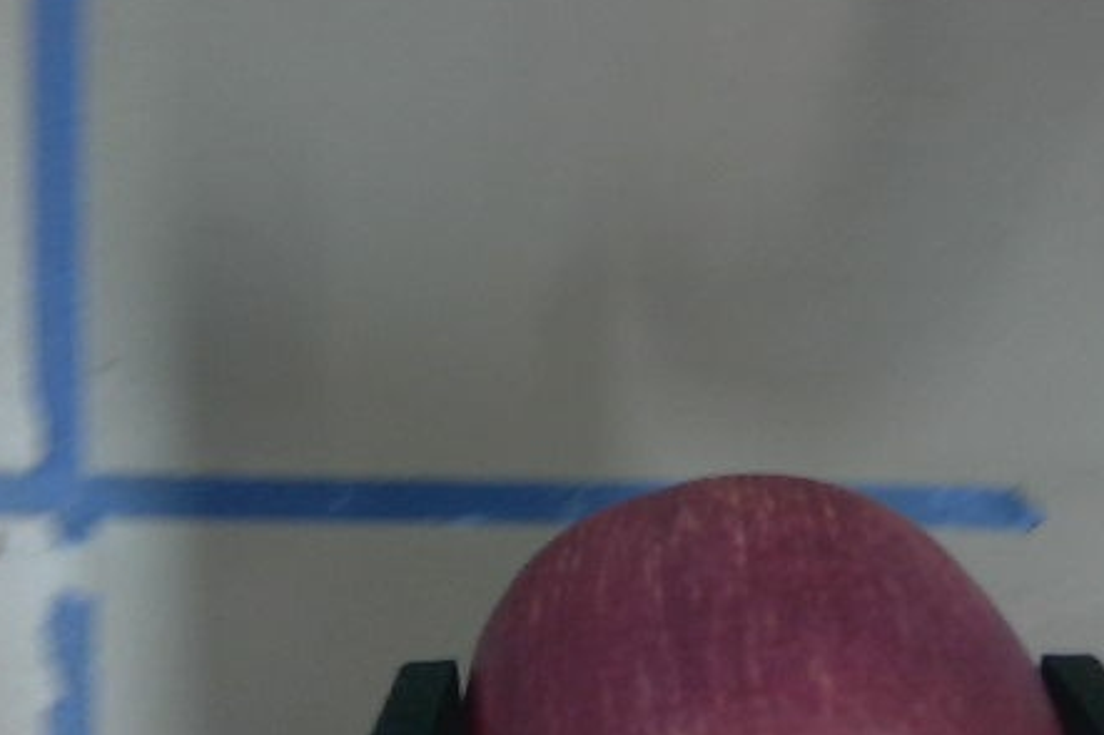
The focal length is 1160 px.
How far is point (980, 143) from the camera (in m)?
0.25
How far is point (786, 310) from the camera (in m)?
0.25
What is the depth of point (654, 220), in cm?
24.1
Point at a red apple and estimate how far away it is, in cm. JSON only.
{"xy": [743, 678], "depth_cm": 13.0}
